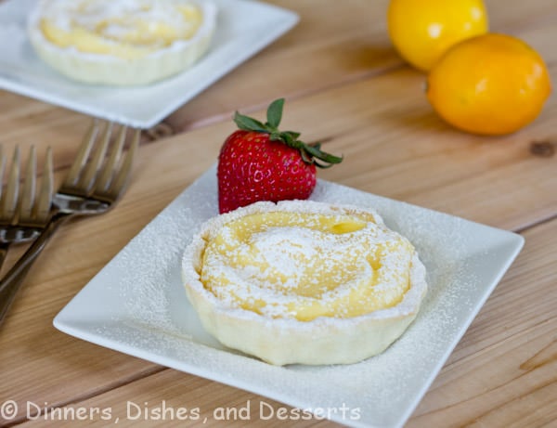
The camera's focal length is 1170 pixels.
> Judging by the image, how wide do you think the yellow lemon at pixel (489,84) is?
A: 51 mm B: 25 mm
A
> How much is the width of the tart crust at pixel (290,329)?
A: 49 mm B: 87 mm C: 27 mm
B
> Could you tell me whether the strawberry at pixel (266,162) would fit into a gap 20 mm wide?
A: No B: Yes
A
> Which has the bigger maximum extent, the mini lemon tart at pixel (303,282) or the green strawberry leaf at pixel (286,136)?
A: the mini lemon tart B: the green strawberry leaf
A
